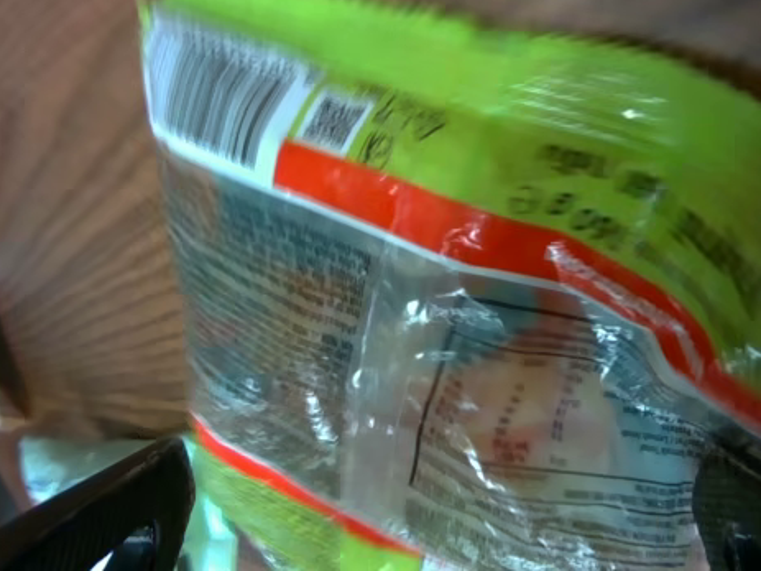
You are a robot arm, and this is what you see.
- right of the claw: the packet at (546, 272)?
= yes
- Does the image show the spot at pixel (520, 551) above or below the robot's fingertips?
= below
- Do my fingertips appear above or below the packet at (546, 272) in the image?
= below
